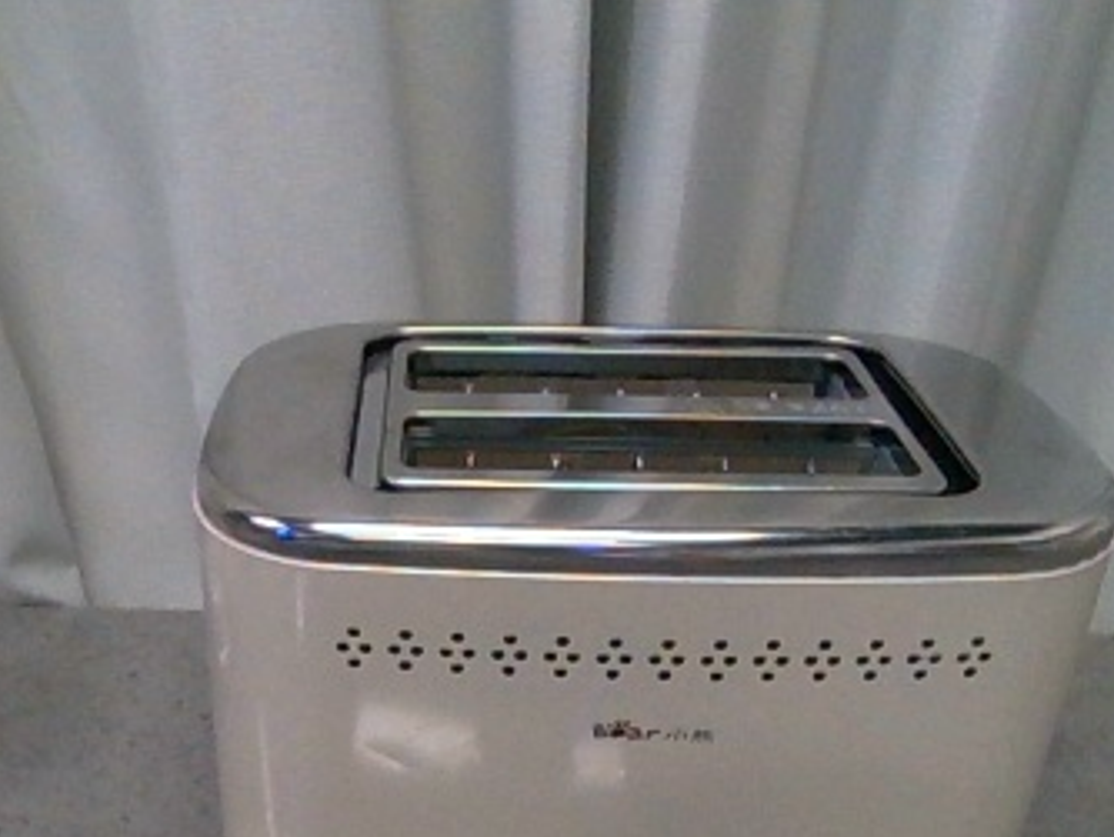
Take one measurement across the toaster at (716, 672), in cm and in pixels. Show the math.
Physical size ≈ 23.4 cm
Opposite edges: (210, 661), (1067, 680)
Apparent size = √((1067 − 210)² + (680 − 661)²) = 857 px
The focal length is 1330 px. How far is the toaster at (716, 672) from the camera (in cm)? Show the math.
Distance from the camera = focal length × physical size / apparent size = 1330 × 23.4 / 857 = 36.3 cm
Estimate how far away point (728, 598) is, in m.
0.335
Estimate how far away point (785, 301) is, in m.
0.618
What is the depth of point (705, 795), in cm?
36.8
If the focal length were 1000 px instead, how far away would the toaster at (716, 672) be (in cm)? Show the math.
Distance from the camera = focal length × physical size / apparent size = 1000 × 23.4 / 857 = 27.3 cm
